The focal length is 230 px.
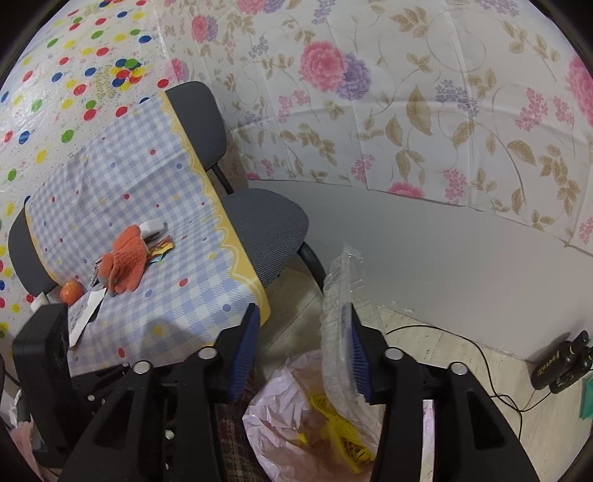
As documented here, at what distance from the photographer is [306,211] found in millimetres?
653

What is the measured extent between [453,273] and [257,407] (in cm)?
47.1

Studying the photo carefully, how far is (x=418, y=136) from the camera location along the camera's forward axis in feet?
1.016

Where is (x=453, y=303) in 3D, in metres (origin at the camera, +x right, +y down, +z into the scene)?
(0.387, 0.128, 0.468)

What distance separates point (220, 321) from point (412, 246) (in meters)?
0.420

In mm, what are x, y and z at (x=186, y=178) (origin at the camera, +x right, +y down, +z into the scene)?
(-283, -185, 500)

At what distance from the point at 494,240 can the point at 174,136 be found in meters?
0.732

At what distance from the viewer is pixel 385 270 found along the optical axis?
577 millimetres

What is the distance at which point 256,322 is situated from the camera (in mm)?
108

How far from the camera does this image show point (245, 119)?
0.557 m

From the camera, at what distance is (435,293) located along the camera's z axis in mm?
495

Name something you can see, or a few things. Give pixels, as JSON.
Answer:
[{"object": "black cable", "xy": [486, 363]}]

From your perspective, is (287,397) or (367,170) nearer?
(287,397)

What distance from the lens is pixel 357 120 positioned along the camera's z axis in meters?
0.364

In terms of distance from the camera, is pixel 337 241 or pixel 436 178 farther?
pixel 337 241

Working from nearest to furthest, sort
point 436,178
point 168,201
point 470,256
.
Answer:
point 436,178 < point 470,256 < point 168,201

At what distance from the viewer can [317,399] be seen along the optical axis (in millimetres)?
351
